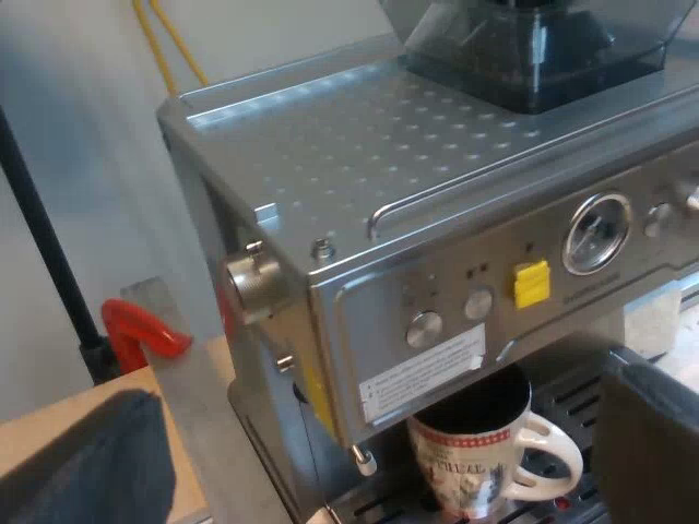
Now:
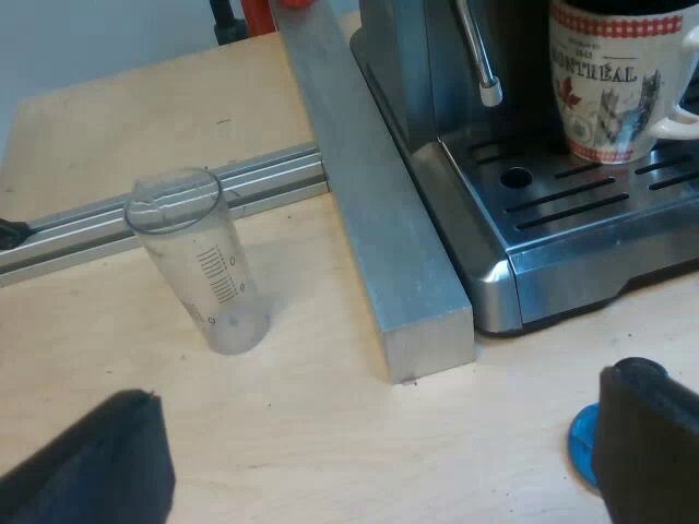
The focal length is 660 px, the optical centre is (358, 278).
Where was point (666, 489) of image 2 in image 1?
on the gripper
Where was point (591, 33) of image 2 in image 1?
[444, 444]
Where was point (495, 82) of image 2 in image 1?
[369, 457]
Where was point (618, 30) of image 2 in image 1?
[464, 443]
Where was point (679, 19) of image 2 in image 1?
[507, 430]
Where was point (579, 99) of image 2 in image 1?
[442, 482]
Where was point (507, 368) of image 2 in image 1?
out of view
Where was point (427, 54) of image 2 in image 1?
[309, 445]
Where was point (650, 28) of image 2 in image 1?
[488, 441]
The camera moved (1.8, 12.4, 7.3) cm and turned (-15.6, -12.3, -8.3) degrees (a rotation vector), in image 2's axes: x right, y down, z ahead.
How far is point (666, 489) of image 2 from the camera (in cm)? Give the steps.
Match in image 1: it moves with the camera, so can't triangulate
Estimated depth ~ 8.9 cm
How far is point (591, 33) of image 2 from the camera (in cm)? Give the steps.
Match in image 1: (444, 444)
Lens distortion: small
Corrected for the turn = (444, 444) rotated by (15.6, 12.3, 8.3) degrees = (577, 286)
Disparity in y = 286 - 33 = 253 px
Pixels from centre = 286 - 278 = 8 px
Depth = (focal length * move down - pixels from centre * move ahead) / disparity = (660 * 12.4 - 8 * 7.3) / 253 = (8184 - 58.4) / 253 = 8125.6 / 253 = 32.1 cm
